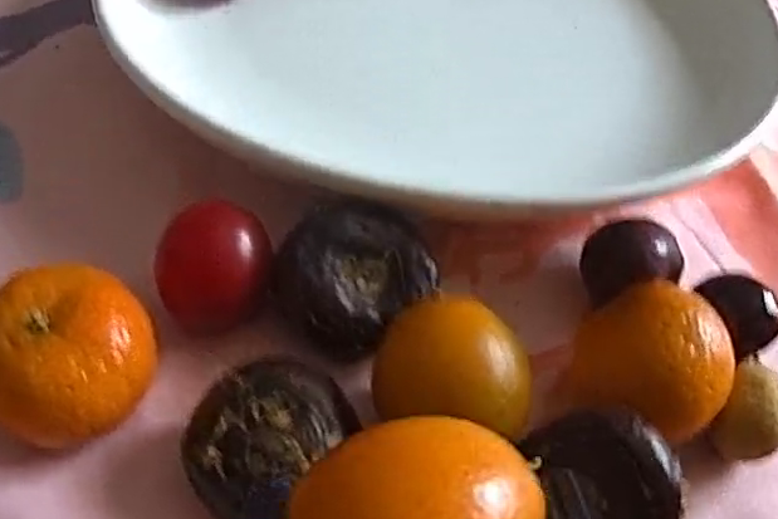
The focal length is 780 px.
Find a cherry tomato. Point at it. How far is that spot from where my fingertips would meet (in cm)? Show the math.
Where the fingertips would meet: pixel (408, 493), depth ≈ 13.1 cm
Cherry tomato: pixel (210, 269), depth ≈ 18.4 cm
Ahead = object depth − fingertip depth = 18.4 − 13.1 = 5.3 cm
Right of the fingertips ≈ -4.8 cm
Down from the fingertips ≈ -4.0 cm
Total distance = √(ahead² + right² + down²) = √(5.3² + (-4.8)² + (-4.0)²) = 8.2 cm
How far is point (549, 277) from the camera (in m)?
0.220
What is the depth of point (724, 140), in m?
0.227
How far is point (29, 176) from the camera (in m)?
0.222
